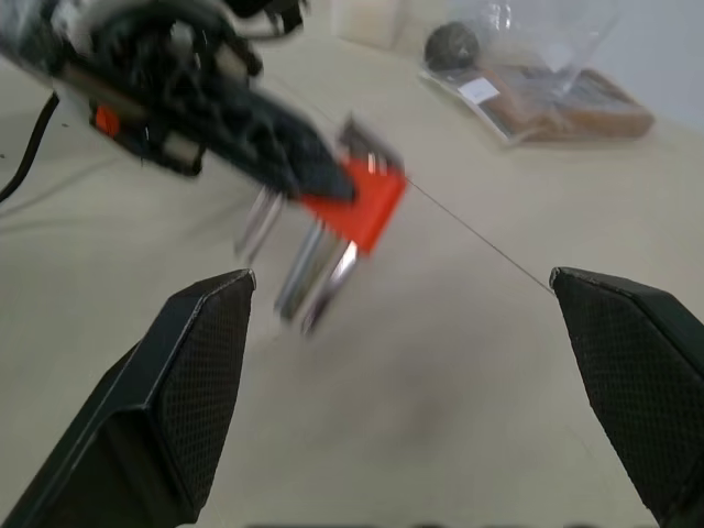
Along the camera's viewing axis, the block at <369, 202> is 15cm out.
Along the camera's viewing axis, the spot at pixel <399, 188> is 15cm out.
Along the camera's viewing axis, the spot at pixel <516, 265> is 30cm out.
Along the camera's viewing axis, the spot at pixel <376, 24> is 52cm out.
